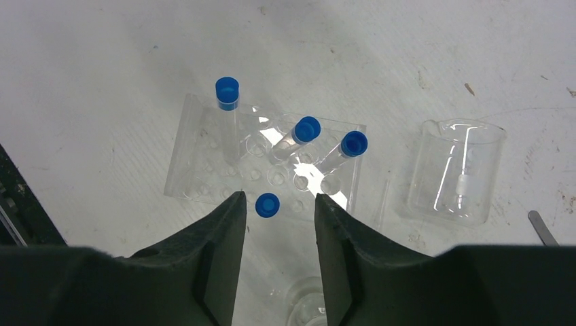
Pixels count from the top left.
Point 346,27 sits 0.259 m from the camera.
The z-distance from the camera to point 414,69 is 0.256 m.
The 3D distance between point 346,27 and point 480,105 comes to 0.135 m.
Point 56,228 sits 0.234 m from the camera.
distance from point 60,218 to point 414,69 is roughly 0.319 m
